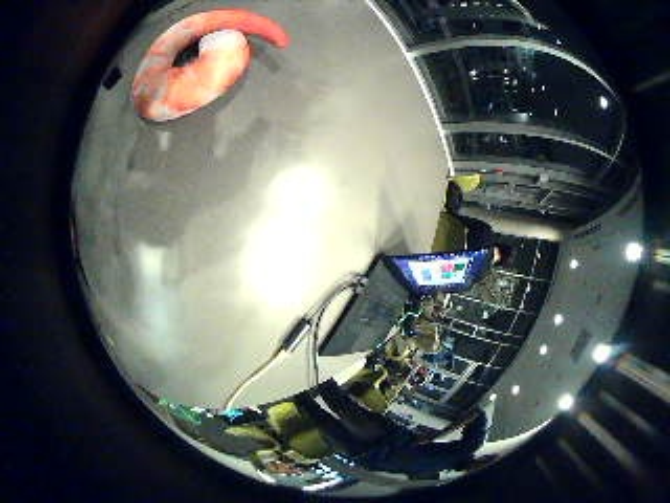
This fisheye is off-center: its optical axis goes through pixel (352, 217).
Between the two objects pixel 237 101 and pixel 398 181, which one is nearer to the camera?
pixel 237 101

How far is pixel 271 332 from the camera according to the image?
0.558 ft

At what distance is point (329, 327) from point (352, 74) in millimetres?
464

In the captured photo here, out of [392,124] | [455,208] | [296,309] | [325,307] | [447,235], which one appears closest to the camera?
[296,309]

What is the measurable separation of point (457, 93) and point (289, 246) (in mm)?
3782

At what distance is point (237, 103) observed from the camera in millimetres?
115

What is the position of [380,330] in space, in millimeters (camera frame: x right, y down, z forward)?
(77, 375, 407)

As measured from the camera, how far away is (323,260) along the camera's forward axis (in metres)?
0.231

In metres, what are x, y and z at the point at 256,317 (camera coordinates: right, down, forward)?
(-0.128, 0.140, 0.155)

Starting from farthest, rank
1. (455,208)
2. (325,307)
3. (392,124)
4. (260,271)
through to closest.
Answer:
(455,208) → (392,124) → (325,307) → (260,271)

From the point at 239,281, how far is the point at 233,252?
3.7cm

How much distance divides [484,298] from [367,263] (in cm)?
506.1

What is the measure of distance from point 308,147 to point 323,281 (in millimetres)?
201

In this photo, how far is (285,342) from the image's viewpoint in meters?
0.184

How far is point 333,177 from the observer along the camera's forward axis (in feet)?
0.735

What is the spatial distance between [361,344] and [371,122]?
0.530 meters

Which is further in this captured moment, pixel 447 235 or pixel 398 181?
pixel 447 235

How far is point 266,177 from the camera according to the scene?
0.510 ft

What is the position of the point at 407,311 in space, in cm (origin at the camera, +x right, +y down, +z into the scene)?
(21.3, 41.6, 55.0)

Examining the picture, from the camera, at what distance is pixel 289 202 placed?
18.1 centimetres

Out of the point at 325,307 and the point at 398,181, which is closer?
the point at 325,307

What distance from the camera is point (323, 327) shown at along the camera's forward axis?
0.246 meters

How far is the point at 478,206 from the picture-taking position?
11.830ft
